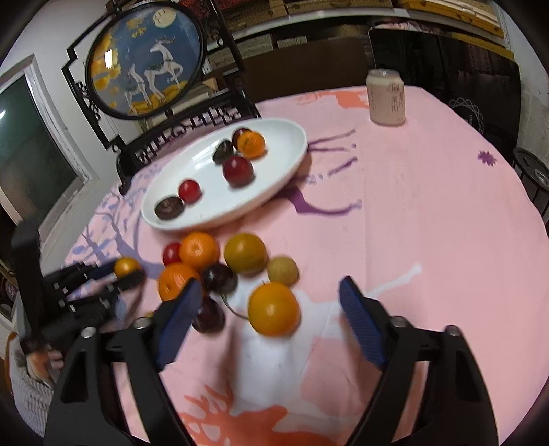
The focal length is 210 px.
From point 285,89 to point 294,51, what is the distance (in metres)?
0.22

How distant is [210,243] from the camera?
0.20 m

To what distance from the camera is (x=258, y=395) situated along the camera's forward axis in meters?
0.11

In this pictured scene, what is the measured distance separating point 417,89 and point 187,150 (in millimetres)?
589

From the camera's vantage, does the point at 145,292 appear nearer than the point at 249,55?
Yes

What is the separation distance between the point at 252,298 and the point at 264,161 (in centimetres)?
20.9

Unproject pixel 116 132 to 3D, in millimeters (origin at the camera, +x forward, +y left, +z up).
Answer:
(1059, 1061, 627)

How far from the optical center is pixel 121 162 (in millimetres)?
428

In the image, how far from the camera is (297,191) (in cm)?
23.6

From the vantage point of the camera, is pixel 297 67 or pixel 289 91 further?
pixel 289 91

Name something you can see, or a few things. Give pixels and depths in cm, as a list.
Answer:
- black stand [144, 65]: 30.4 cm
- drink can [386, 97]: 24.7 cm

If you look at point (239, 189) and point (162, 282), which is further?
point (239, 189)

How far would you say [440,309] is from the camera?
0.349 ft

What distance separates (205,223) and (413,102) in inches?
18.57

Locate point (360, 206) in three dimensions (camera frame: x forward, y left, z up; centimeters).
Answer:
(19.5, -8.7, 1.8)

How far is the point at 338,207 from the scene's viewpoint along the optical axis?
203 mm

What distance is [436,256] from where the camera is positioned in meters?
0.13

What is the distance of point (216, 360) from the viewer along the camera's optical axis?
13.8 centimetres
